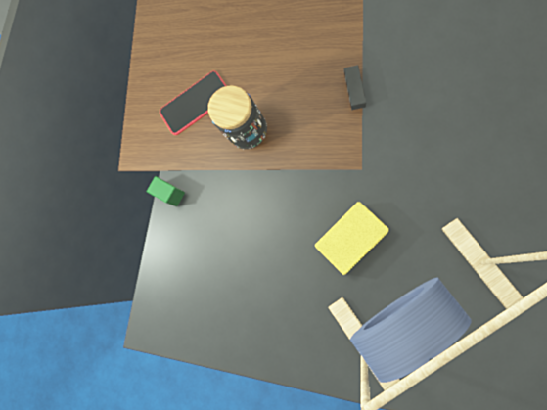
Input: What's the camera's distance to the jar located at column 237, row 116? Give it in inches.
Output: 28.2 inches
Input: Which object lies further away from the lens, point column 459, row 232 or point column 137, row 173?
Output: Point column 137, row 173
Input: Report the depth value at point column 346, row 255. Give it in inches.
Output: 29.2 inches
